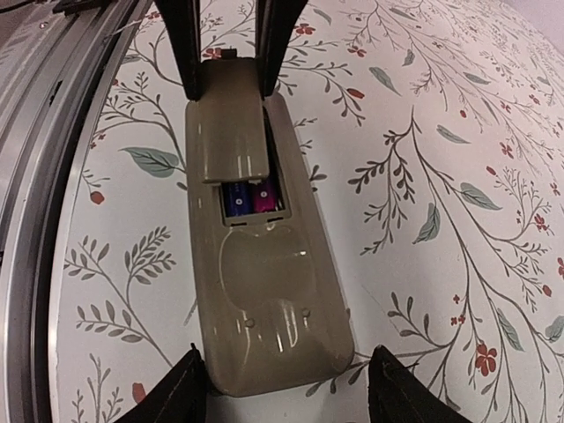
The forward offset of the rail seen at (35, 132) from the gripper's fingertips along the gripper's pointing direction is 82 millimetres.
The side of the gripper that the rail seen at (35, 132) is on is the left.
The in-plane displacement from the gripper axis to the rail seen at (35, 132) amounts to 153 millimetres left and 72 millimetres up.
